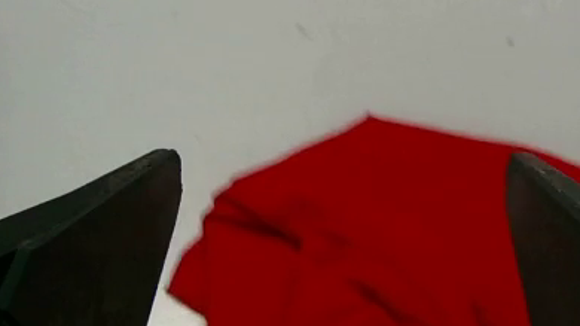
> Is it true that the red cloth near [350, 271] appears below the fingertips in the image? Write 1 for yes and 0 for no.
1
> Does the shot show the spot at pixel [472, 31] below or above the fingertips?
above
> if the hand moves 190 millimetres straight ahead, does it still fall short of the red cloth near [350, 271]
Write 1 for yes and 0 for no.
0
